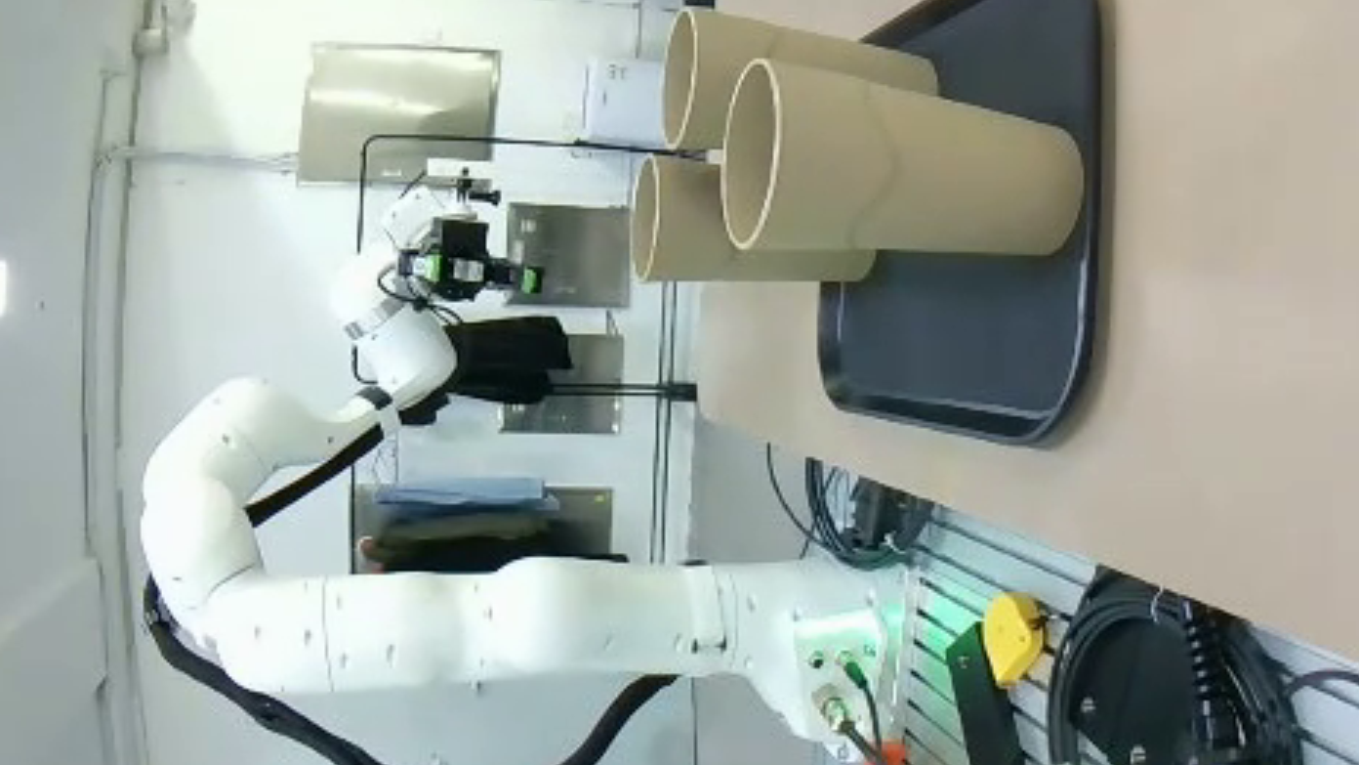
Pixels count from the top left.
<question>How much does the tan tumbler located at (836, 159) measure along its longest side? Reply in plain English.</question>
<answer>The longest visible dimension of the tan tumbler located at (836, 159) is 17.1 cm.</answer>
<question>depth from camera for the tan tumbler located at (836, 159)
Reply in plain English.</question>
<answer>From where the picture was taken, the tan tumbler located at (836, 159) is about 43.1 cm away.</answer>
